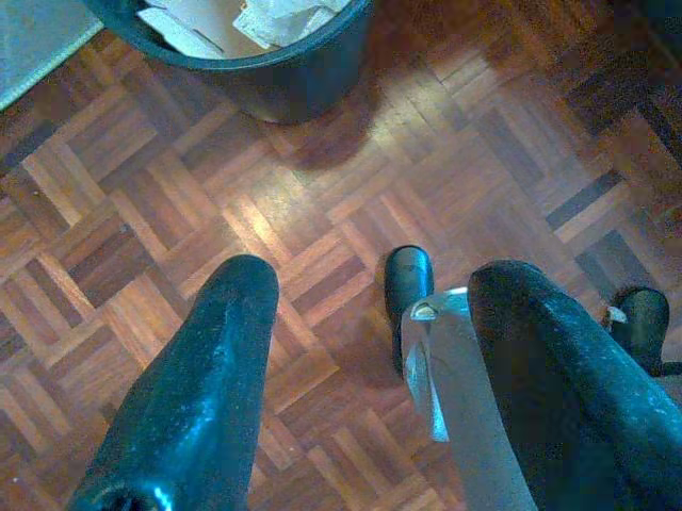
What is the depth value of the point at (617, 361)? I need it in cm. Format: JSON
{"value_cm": 6.2}
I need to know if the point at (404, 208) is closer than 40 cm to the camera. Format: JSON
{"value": false}
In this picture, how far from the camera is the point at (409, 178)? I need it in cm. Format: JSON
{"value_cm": 61.6}
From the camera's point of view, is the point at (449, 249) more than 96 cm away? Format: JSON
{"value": false}
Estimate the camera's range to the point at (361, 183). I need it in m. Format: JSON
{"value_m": 0.621}
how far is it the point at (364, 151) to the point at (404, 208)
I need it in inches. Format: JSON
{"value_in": 3.9}
